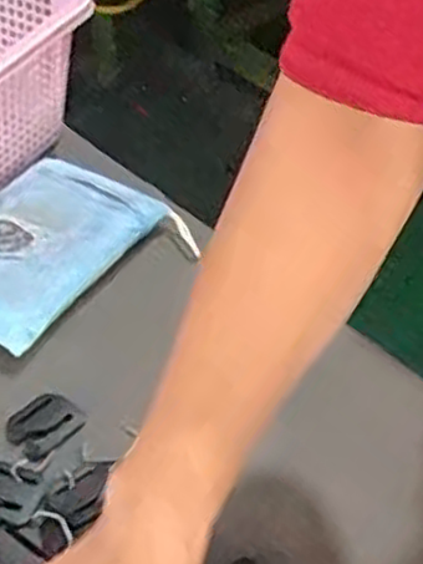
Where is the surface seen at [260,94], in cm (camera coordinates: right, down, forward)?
(12.2, -46.3, 206.6)

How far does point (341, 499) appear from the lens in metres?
0.479

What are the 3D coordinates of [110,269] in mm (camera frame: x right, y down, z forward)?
(-71, -9, 606)

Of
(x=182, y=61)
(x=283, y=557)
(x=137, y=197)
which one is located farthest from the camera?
(x=182, y=61)

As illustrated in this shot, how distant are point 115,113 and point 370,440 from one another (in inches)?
56.59

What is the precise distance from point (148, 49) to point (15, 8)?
45.30 inches

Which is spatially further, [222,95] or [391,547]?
[222,95]

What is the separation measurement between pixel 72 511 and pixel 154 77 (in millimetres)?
1497

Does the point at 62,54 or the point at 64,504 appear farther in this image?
the point at 62,54

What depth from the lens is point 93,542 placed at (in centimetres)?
35.7

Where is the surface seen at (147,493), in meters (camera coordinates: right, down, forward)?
(-0.025, 0.084, 0.338)

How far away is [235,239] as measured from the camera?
1.143 feet

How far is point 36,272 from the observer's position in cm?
57.0

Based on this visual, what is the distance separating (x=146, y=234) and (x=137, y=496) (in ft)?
1.013

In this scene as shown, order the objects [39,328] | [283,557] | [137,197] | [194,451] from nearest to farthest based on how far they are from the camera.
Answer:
1. [194,451]
2. [283,557]
3. [39,328]
4. [137,197]

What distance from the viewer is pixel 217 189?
208.0 centimetres

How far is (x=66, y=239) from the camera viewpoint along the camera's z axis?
59.3 centimetres

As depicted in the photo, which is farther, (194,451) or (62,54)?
(62,54)

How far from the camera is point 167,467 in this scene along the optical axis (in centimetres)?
33.8

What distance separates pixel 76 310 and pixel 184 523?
0.275 meters

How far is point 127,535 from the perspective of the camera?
0.341 m

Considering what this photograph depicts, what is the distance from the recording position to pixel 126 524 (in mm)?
343

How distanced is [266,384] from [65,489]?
18.5 centimetres
